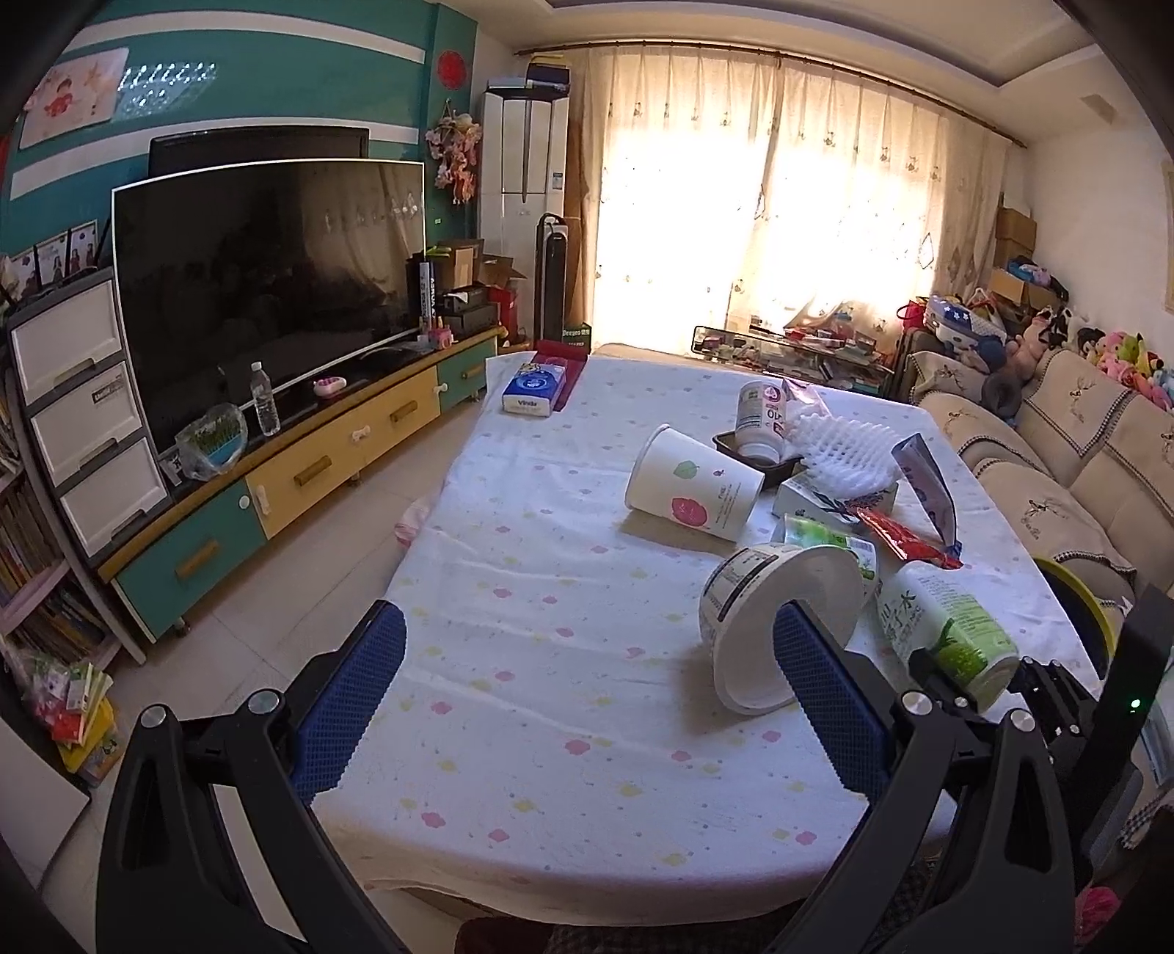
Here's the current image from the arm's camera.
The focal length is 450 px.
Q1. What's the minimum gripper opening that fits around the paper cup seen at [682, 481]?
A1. around 59 millimeters

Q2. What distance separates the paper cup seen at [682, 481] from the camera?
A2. around 302 millimeters

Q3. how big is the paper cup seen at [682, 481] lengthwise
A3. around 86 millimeters

